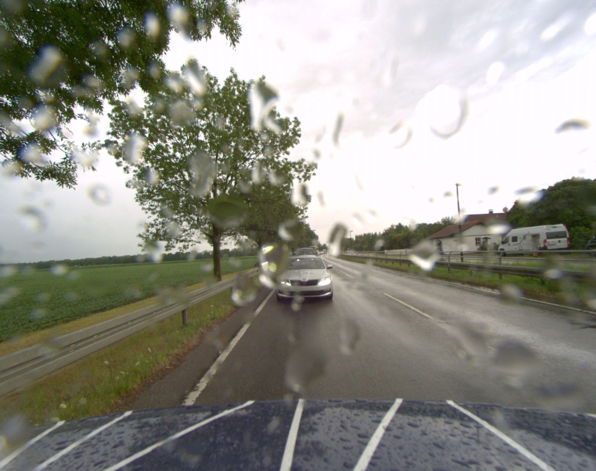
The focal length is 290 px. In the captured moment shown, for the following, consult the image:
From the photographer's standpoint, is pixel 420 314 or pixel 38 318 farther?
pixel 38 318

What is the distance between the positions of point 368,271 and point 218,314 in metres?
15.7

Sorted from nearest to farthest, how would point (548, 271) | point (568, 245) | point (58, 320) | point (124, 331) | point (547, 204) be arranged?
1. point (124, 331)
2. point (548, 271)
3. point (58, 320)
4. point (568, 245)
5. point (547, 204)

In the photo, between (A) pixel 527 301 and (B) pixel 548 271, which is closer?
(A) pixel 527 301

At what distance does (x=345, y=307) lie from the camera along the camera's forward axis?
833cm

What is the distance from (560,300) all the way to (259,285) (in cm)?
1071

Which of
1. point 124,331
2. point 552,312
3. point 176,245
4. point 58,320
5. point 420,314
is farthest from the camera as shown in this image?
point 176,245

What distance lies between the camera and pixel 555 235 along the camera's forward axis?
76.5 feet

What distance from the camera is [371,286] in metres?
12.5

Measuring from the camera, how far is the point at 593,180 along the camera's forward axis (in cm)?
2648

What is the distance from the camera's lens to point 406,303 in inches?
335

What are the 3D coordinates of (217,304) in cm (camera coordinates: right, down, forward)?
(-267, 229, 943)

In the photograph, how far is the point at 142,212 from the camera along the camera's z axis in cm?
1871

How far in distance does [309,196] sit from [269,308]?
12929mm

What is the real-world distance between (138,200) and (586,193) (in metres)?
35.6

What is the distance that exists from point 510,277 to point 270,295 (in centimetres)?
861

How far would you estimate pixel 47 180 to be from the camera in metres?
4.43

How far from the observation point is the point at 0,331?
11.8 metres

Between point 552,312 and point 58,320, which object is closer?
point 552,312

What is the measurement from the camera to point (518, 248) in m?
26.0

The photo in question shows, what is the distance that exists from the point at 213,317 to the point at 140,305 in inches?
470

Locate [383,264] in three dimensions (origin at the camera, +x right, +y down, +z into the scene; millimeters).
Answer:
(8073, 2713, 26839)

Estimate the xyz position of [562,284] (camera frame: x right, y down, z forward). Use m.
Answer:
(7.46, 1.40, 7.94)
